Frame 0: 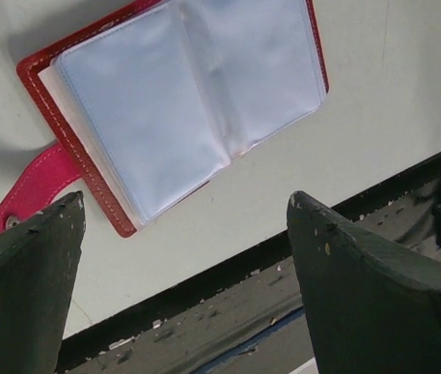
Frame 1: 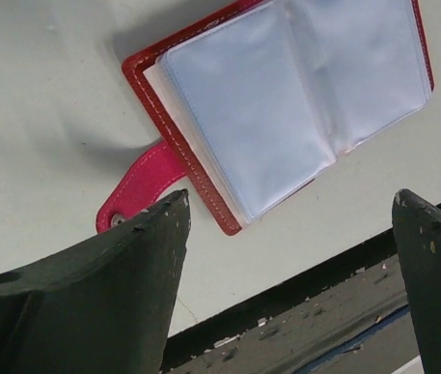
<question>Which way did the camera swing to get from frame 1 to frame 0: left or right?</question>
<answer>right</answer>
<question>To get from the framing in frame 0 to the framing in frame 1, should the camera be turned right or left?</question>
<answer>left</answer>
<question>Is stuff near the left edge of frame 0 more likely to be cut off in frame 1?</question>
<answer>no</answer>
